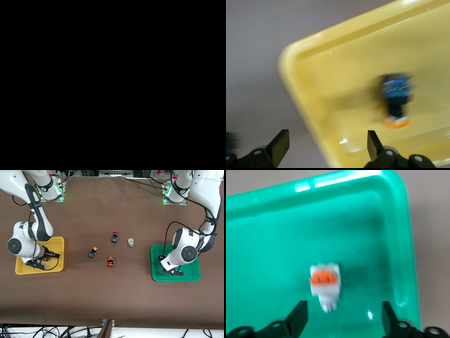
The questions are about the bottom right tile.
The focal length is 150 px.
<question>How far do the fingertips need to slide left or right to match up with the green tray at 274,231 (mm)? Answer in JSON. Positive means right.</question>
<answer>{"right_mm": -100}</answer>
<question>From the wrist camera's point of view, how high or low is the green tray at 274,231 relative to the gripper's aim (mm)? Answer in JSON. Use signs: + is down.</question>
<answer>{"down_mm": -82}</answer>
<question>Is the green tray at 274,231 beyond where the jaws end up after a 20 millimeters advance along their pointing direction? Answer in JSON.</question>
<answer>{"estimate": true}</answer>
